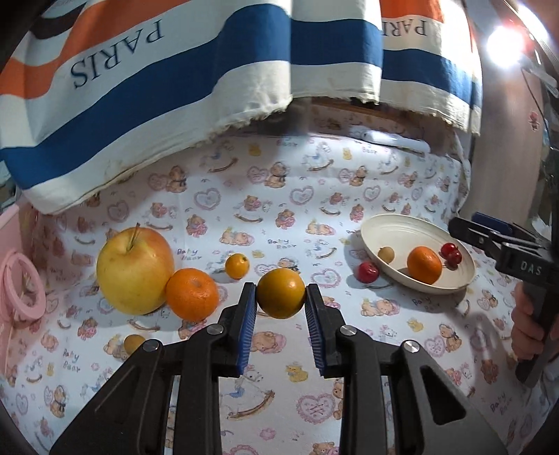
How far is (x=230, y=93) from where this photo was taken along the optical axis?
0.485 feet

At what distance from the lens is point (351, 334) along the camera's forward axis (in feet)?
0.232

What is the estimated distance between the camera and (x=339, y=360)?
63 millimetres

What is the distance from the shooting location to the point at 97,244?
0.775ft

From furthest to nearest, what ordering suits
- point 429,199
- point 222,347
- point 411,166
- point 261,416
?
point 429,199, point 411,166, point 261,416, point 222,347

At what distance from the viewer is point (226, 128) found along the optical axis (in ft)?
0.544

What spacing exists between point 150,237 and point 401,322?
26.4 centimetres

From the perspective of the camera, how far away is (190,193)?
0.862 ft

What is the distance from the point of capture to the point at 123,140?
164 mm

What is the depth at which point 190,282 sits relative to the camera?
17.4 cm

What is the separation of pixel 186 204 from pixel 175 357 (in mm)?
239

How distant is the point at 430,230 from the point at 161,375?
416mm

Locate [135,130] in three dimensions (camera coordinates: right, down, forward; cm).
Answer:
(-14.6, -10.5, 16.5)

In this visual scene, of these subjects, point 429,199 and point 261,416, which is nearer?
point 261,416

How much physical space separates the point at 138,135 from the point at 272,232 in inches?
8.89

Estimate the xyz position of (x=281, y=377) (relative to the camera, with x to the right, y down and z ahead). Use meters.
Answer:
(0.002, 0.112, 0.141)

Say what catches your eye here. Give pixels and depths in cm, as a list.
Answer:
- mandarin (192,295): 16.8 cm
- small kumquat (237,266): 23.0 cm
- yellow-orange citrus fruit (281,293): 10.6 cm
- small brown fruit (133,343): 13.3 cm
- big yellow apple (135,270): 15.0 cm

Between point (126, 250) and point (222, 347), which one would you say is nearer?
point (222, 347)
